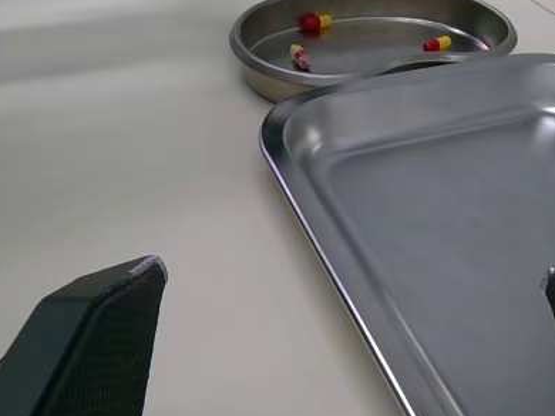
Query: How far away from the viewer does the surface at (x=325, y=321) sit? No need to be exact. Tell me briefly.
Result: Roughly 207 millimetres from the viewpoint.
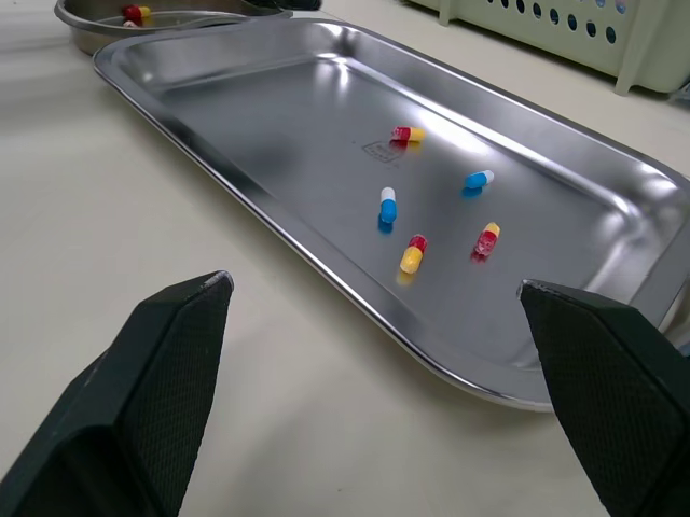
Query: How far away from the viewer does the surface at (x=581, y=40) sit? No need to be exact. Tell me briefly.
Result: Roughly 402 millimetres from the viewpoint.
